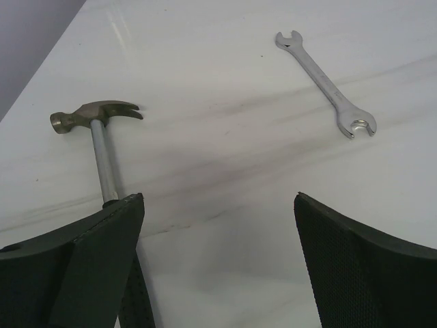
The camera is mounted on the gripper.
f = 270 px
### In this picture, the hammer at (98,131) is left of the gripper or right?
left

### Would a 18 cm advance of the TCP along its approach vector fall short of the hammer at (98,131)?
no

